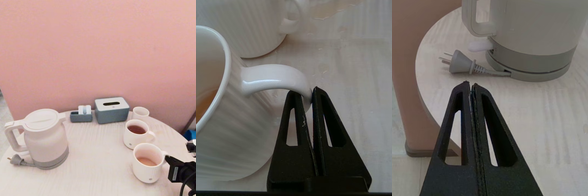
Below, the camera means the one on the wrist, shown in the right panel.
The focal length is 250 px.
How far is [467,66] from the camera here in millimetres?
392

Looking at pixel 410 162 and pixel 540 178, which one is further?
pixel 410 162

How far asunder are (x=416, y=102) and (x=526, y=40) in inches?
26.57

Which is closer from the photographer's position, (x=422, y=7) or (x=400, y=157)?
(x=422, y=7)

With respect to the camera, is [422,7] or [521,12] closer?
[521,12]

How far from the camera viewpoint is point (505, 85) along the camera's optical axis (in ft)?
1.30

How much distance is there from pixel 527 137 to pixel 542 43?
138mm

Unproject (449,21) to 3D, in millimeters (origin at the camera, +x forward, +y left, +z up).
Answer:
(532, 89, 167)

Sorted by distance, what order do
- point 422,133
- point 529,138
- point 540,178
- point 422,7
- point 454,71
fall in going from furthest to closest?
1. point 422,133
2. point 422,7
3. point 454,71
4. point 529,138
5. point 540,178

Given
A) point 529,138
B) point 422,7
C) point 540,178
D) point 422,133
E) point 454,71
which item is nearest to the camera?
point 540,178

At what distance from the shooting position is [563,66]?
16.15 inches

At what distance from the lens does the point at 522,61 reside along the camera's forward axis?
38.7 cm

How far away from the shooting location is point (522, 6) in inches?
13.35

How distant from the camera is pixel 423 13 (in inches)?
27.79

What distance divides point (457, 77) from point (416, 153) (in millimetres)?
863

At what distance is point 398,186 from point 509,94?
887mm

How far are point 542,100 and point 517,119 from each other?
5.7 centimetres

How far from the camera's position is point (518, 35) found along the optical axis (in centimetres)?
36.4

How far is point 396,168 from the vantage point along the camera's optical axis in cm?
109.7

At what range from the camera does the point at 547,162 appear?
29.7cm

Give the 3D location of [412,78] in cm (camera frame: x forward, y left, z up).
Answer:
(85.6, 28.0, 7.0)

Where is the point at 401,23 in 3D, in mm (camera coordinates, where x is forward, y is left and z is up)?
(716, 269, 227)

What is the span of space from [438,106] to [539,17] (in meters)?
0.18
